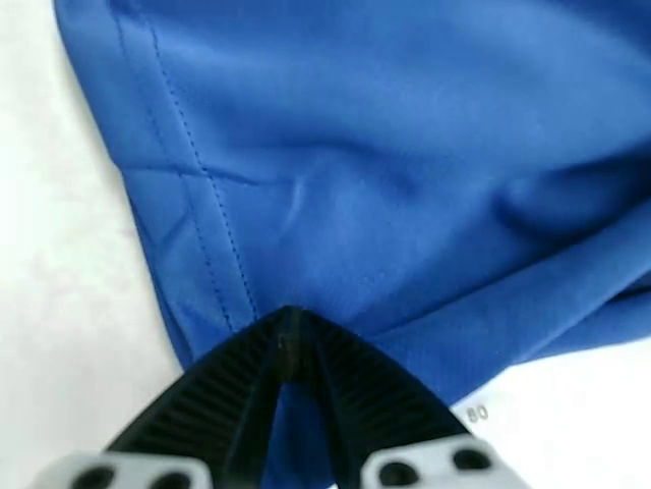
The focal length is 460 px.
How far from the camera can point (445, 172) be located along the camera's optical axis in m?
0.13

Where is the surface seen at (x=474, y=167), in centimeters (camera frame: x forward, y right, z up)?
(12.5, 4.0, 2.1)

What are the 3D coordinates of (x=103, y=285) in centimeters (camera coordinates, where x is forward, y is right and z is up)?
(13.6, -6.5, -1.2)

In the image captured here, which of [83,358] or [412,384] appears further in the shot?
[83,358]

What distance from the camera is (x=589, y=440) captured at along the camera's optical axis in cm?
12.7

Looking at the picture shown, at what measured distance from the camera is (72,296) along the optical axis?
13.7cm

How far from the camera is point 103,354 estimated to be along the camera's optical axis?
0.14 m

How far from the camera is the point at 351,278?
0.13 metres

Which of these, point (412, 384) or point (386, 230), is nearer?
point (412, 384)

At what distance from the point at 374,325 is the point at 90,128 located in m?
0.10

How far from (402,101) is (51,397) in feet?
0.44

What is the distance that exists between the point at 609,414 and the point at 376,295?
0.233 ft

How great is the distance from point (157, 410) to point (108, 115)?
8.0 centimetres

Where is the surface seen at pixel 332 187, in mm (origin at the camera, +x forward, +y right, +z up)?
(127, 2, 15)

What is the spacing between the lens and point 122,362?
0.14 metres

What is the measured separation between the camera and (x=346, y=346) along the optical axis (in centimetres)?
10.6

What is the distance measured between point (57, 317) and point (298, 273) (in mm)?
75

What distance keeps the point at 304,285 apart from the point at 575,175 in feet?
0.26

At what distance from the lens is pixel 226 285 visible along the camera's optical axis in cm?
12.8

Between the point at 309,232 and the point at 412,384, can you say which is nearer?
the point at 412,384

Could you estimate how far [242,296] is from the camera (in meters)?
0.13
